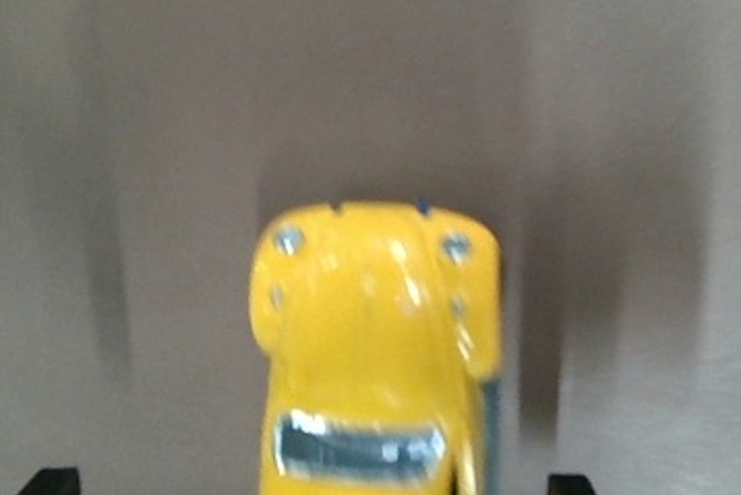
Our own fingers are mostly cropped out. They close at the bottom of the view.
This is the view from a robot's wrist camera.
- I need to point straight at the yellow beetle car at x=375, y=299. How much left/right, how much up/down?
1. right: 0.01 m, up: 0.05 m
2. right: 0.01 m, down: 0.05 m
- 1. right: 0.01 m, up: 0.05 m
